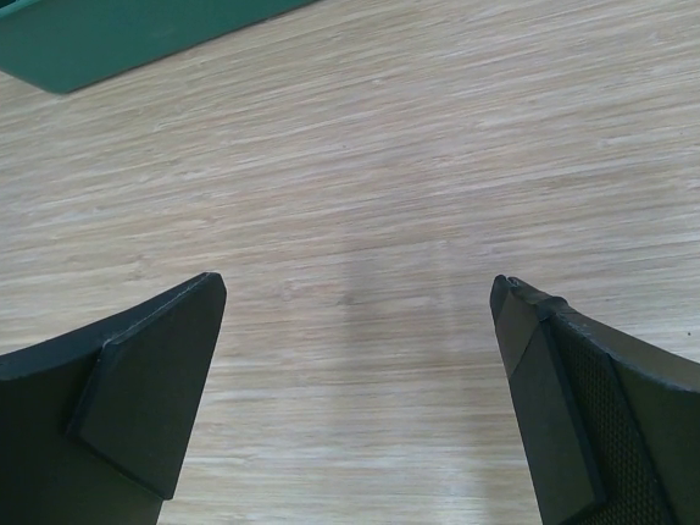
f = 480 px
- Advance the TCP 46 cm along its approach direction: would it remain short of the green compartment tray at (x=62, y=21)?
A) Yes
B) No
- B)
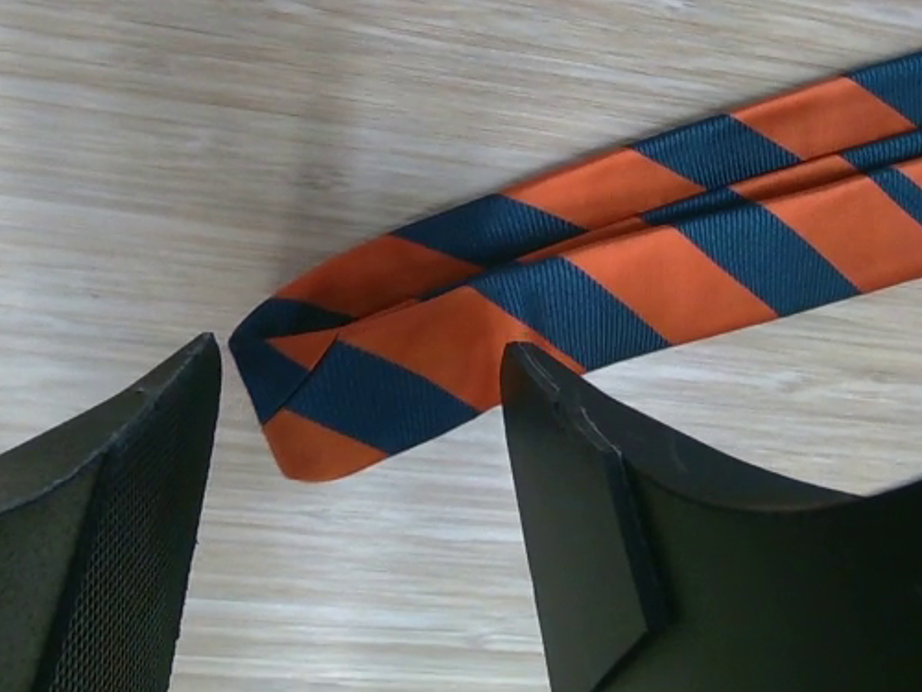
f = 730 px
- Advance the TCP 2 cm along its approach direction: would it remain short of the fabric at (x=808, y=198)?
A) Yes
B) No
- A)
